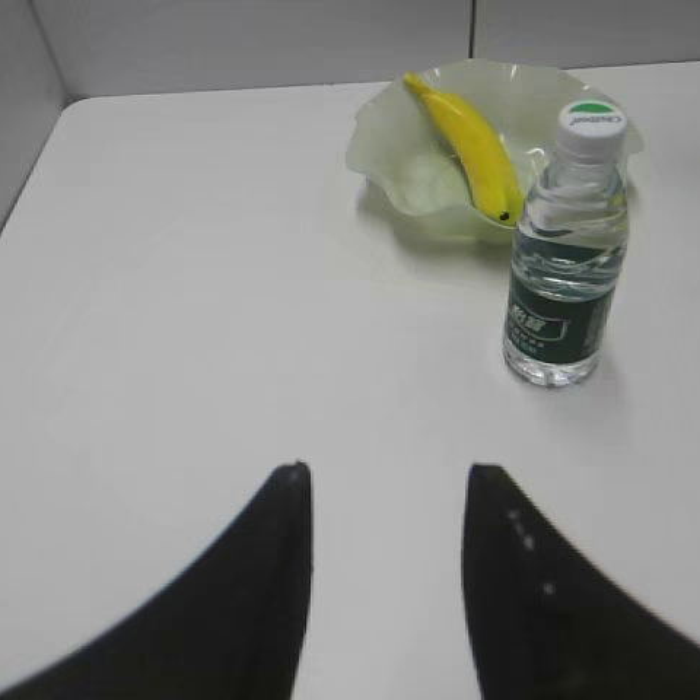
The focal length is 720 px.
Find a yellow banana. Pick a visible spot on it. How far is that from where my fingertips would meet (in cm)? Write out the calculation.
Where the fingertips would meet: at (384, 510), depth ≈ 12.0 cm
Yellow banana: at (464, 133), depth ≈ 56.3 cm
Ahead = object depth - fingertip depth = 56.3 - 12.0 = 44.3 cm
Right of the fingertips ≈ 7.1 cm
Down from the fingertips ≈ -17.9 cm
Distance = √(ahead² + right² + down²) = √(44.3² + 7.1² + (-17.9)²) = 48.3 cm
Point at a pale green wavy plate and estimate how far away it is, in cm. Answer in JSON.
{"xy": [385, 139], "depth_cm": 58.6}
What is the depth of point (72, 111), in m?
0.69
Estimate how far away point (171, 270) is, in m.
0.53
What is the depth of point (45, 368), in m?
0.47
